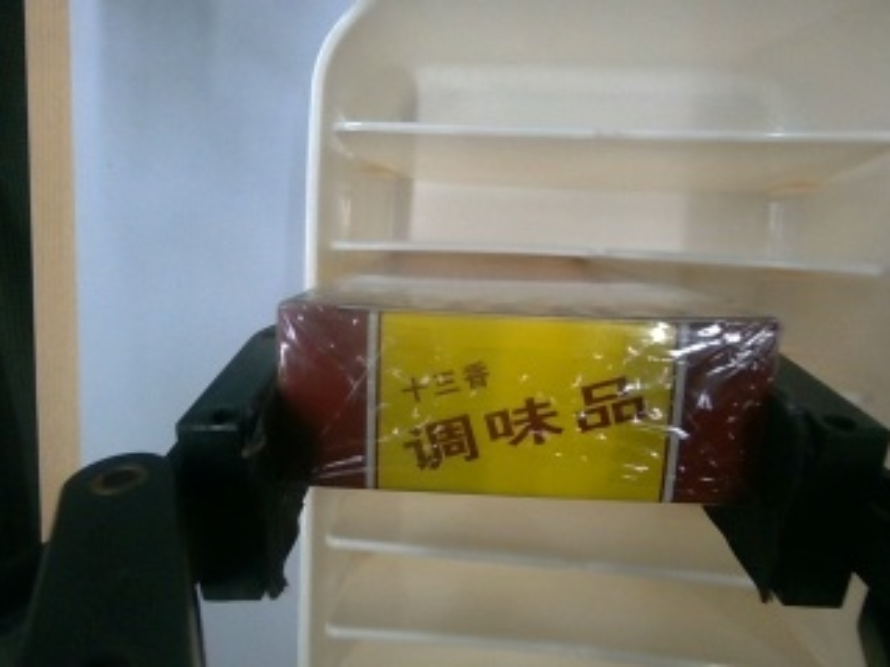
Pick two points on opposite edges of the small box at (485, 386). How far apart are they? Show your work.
Physical span ≈ 5.3 cm
Edge pixels: (279, 378), (763, 397)
Span in the image = √((763 - 279)² + (397 - 378)²) = 484 px
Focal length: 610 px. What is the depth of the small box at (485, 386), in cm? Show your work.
Depth = focal length × physical span / span in the image = 610 × 5.3 / 484 = 6.7 cm
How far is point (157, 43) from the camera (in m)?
0.208
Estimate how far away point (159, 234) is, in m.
0.217
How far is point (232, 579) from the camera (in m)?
0.067
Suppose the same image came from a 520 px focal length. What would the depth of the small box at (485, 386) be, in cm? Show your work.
Depth = focal length × physical span / span in the image = 520 × 5.3 / 484 = 5.7 cm
